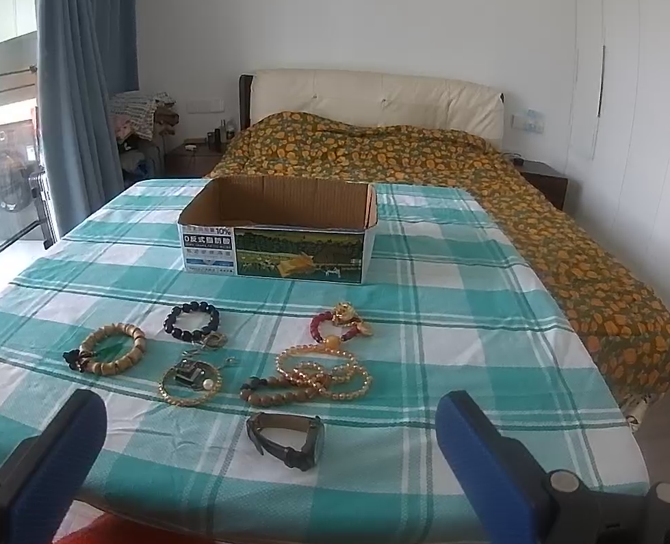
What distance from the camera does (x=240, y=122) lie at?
8.818 ft

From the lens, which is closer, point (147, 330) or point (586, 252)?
point (147, 330)

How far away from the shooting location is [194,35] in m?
2.427

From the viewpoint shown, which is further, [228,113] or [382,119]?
[228,113]

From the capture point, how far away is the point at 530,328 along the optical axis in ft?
1.733

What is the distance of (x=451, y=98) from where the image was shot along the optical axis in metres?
2.477

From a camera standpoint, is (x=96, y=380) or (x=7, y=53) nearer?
(x=96, y=380)

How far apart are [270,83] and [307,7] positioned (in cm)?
58.9

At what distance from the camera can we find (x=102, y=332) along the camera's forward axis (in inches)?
18.03

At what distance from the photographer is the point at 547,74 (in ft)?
8.088

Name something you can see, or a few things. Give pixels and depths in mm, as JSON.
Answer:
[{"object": "watch", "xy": [287, 436], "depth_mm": 363}, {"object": "orange patterned cover", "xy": [482, 166], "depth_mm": 2313}]

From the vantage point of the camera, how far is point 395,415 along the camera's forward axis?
396 millimetres

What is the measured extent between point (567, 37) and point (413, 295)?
2.879 m

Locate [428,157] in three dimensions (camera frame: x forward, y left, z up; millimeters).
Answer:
(2339, -552, 657)

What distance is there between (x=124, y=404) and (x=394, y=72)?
8.770 feet

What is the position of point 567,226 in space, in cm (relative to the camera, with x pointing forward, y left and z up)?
(162.7, -102.3, 19.0)

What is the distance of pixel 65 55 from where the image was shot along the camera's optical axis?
59.69 inches

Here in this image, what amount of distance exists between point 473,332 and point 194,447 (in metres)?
0.361
